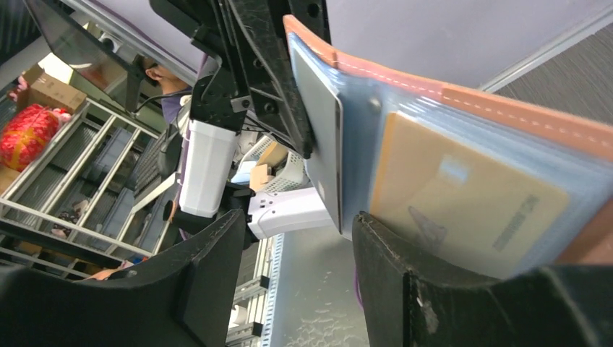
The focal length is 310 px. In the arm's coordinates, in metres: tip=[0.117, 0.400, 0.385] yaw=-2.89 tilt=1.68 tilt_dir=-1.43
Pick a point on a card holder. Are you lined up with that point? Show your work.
Card holder: at (522, 146)
Where the gripper would land if it went straight down: below the picture
Error right in the picture ≈ 0.088 m
Error up in the picture ≈ -0.035 m (measured in the arm's xy plane; from this camera angle, the point appears above the landing spot)
Picture right, in the arm's axes = (cos(yaw), sin(yaw)) = (cos(-2.89), sin(-2.89)) = (-0.969, -0.249)
Picture up, in the arm's axes = (-sin(yaw), cos(yaw)) = (0.249, -0.969)
Move = error right · picture right + error up · picture up = 0.088 · (-0.969, -0.249) + (-0.035) · (0.249, -0.969) = (-0.094, 0.012) m
New position = tip + move = (0.117, 0.400) + (-0.094, 0.012) = (0.023, 0.412) m
Distance to move = √((-0.094)² + 0.012²) = 0.095 m
Lined up (within 0.02 m)? 0.095 ≥ 0.02, so no
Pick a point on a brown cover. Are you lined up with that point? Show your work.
Brown cover: at (558, 121)
Where the gripper would land if it went straight down: below the picture
Error right in the picture ≈ 0.097 m
Error up in the picture ≈ -0.036 m (measured in the arm's xy plane; from this camera angle, the point appears above the landing spot)
Picture right, in the arm's axes = (cos(yaw), sin(yaw)) = (cos(-2.89), sin(-2.89)) = (-0.969, -0.249)
Picture up, in the arm's axes = (-sin(yaw), cos(yaw)) = (0.249, -0.969)
Move = error right · picture right + error up · picture up = 0.097 · (-0.969, -0.249) + (-0.036) · (0.249, -0.969) = (-0.103, 0.011) m
New position = tip + move = (0.117, 0.400) + (-0.103, 0.011) = (0.014, 0.411) m
Distance to move = √((-0.103)² + 0.011²) = 0.104 m
Lined up (within 0.02 m)? 0.104 ≥ 0.02, so no
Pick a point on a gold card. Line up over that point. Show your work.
Gold card: at (454, 200)
Where the gripper would land if it went straight down: below the picture
Error right in the picture ≈ 0.065 m
Error up in the picture ≈ -0.028 m (measured in the arm's xy plane; from this camera angle, the point appears above the landing spot)
Picture right, in the arm's axes = (cos(yaw), sin(yaw)) = (cos(-2.89), sin(-2.89)) = (-0.969, -0.249)
Picture up, in the arm's axes = (-sin(yaw), cos(yaw)) = (0.249, -0.969)
Move = error right · picture right + error up · picture up = 0.065 · (-0.969, -0.249) + (-0.028) · (0.249, -0.969) = (-0.070, 0.011) m
New position = tip + move = (0.117, 0.400) + (-0.070, 0.011) = (0.047, 0.411) m
Distance to move = √((-0.070)² + 0.011²) = 0.071 m
Lined up to begin with (within 0.02 m)? 0.071 ≥ 0.02, so no
